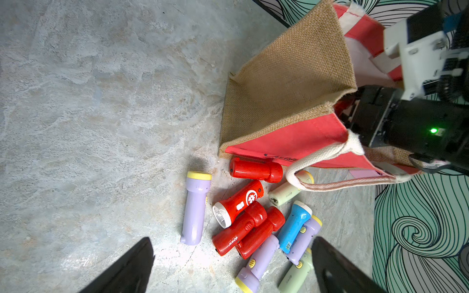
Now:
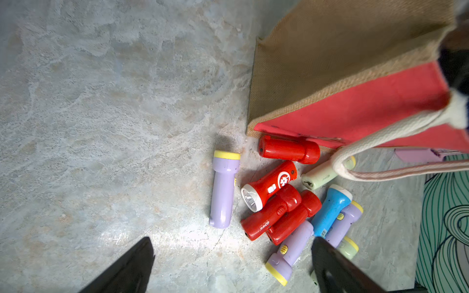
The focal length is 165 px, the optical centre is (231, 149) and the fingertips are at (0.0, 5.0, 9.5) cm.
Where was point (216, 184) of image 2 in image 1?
[188, 202]
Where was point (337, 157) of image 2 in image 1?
[287, 173]
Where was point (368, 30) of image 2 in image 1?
[306, 83]
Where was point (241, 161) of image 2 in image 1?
[213, 181]
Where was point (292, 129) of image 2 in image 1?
[259, 151]
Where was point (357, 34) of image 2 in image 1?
[300, 83]
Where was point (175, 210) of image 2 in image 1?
[148, 229]
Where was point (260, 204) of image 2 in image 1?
[228, 220]
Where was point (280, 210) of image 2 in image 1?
[247, 225]
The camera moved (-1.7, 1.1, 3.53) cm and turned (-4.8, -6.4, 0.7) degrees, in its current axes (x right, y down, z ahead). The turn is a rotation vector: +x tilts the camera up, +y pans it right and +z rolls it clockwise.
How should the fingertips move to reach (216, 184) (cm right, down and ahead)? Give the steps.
In image 1: (188, 202)
Lens distortion: small
Corrected for the turn = (188, 202) rotated by (4.8, 6.4, -0.7) degrees = (208, 187)
Shift in x = 208 - 216 = -8 px, too small to triangulate
Depth by eye: about 27.1 cm
Right of the camera: about -2.5 cm
Down from the camera: about 5.4 cm
Offset = (right, down, depth) - fingertips = (-2.5, 5.4, 27.1) - (0.0, 5.0, 9.5) = (-2.5, 0.4, 17.6) cm
Between the fingers? no
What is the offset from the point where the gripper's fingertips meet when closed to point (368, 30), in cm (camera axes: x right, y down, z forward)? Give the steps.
In image 1: (306, 83)
Lens distortion: small
Corrected for the turn = (306, 83) rotated by (4.8, 6.4, -0.7) degrees = (332, 60)
Shift in x = 332 - 368 = -36 px
Pixels from centre = 332 - 231 = 101 px
Depth = (focal length * move right - pixels from centre * move ahead) / shift = (165 * (-1.7) - 101 * 3.53) / (-36) = (-280.5 - 356.53) / (-36) = -637.03 / (-36) = 17.7 cm
Right of the camera: about 14.8 cm
Down from the camera: about -12.0 cm
Offset = (right, down, depth) - fingertips = (14.8, -12.0, 17.7) - (0.0, 5.0, 9.5) = (14.8, -17.0, 8.2) cm
Between the fingers? no
